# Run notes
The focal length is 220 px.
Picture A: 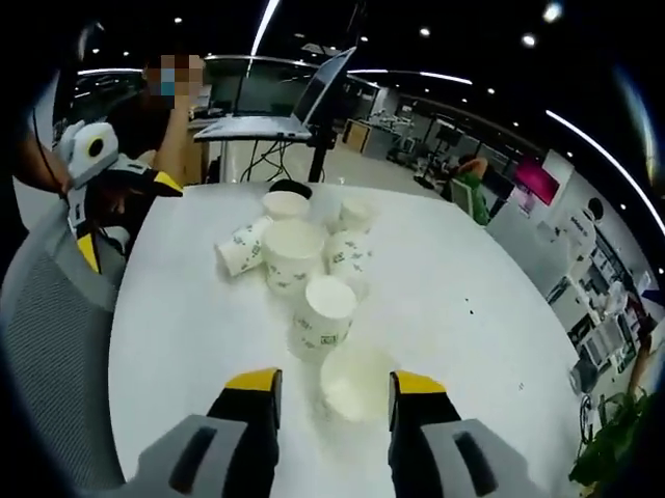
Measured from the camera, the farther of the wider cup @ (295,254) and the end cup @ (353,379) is the wider cup.
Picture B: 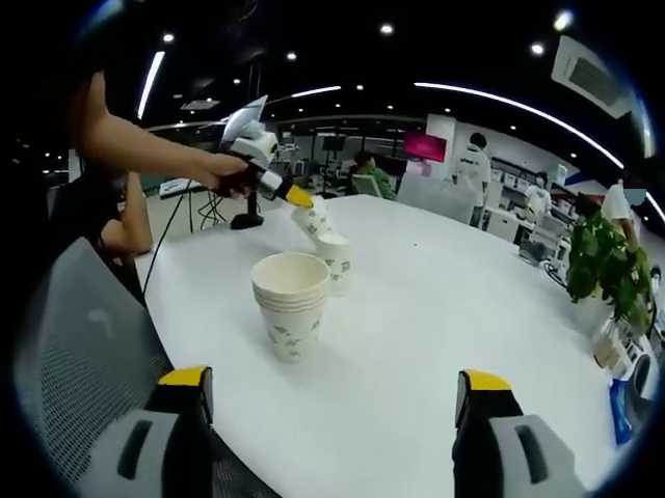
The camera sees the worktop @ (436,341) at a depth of 0.27 metres.
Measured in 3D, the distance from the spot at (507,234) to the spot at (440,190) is 1.83 metres.
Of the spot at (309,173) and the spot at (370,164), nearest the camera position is the spot at (370,164).
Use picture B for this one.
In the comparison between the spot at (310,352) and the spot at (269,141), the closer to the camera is the spot at (310,352).
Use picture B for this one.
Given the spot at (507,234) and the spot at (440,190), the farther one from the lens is the spot at (507,234).
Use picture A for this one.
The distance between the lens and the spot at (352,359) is 0.17 metres.
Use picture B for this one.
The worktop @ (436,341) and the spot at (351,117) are 5.70 metres apart.
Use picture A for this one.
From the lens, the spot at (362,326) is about 0.29 metres away.
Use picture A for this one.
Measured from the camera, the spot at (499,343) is 0.33 metres away.
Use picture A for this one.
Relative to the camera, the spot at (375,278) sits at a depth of 0.38 metres.
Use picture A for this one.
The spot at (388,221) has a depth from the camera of 0.56 metres.
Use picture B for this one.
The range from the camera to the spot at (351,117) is 4.55 metres.
